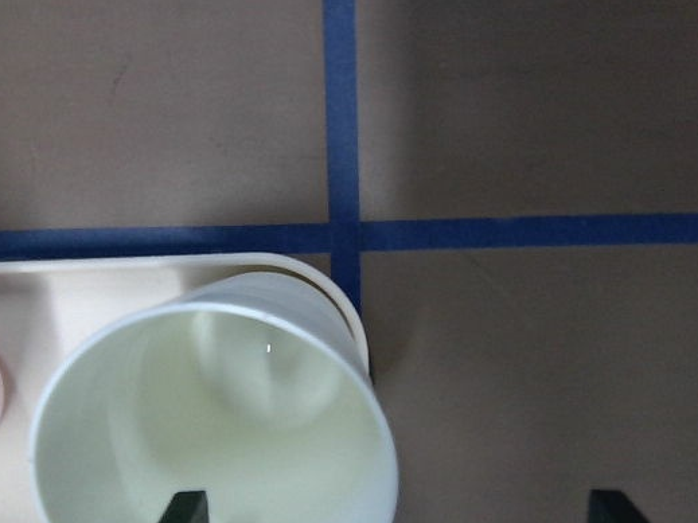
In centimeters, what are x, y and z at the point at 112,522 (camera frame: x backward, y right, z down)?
(-15.2, -5.8, 6.4)

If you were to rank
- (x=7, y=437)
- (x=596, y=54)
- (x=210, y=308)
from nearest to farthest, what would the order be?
1. (x=210, y=308)
2. (x=596, y=54)
3. (x=7, y=437)

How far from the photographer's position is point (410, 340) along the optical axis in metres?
0.211

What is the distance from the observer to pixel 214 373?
213 millimetres

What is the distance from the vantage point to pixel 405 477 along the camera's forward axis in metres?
0.221

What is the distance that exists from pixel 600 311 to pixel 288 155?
0.380ft

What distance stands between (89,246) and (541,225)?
0.149 metres

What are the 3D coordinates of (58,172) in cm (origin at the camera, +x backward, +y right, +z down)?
(-20.2, -9.3, -2.8)

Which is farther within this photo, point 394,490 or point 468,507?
point 468,507

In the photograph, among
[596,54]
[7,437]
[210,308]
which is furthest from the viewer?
[7,437]

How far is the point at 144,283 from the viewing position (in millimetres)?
207

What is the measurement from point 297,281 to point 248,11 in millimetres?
84

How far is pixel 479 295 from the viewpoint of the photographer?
0.682ft

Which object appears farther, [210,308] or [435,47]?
[435,47]

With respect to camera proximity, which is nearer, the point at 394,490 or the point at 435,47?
the point at 394,490

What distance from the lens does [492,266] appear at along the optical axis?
0.206 meters

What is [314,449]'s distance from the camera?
0.663 ft

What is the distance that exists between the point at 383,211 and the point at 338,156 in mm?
23

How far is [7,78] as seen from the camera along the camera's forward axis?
0.197 metres

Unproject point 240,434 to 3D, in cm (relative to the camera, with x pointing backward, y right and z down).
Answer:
(-21.4, -3.8, 6.0)

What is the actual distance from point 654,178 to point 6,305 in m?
0.217

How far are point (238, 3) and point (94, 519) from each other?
14.9cm

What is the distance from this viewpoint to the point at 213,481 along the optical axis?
0.187 metres
